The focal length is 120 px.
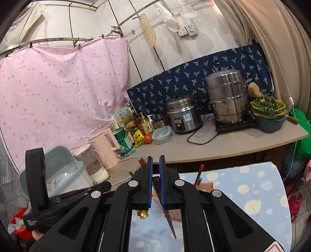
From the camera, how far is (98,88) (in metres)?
0.972

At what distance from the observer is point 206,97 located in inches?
39.33

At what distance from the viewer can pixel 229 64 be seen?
75.7cm

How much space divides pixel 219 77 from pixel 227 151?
0.402m

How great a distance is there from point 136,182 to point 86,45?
51.71 inches

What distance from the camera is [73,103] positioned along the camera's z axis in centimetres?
71.9

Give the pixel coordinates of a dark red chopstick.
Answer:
(170, 221)

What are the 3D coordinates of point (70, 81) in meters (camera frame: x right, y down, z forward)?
(-0.668, -0.376, 0.705)

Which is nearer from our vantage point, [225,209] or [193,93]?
[225,209]

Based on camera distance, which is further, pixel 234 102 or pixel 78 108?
pixel 78 108

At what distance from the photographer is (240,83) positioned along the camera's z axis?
0.528 metres

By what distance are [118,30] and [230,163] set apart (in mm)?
1679

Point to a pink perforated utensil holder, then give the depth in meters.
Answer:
(205, 187), 0.289 meters

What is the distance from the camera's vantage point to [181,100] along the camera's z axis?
0.819 m

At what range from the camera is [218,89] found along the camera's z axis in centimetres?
59.5

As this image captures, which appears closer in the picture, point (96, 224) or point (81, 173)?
point (96, 224)

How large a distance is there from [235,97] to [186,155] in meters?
0.434

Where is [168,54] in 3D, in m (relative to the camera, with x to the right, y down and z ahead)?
(0.120, -0.755, 1.028)

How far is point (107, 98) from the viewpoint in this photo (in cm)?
105.0
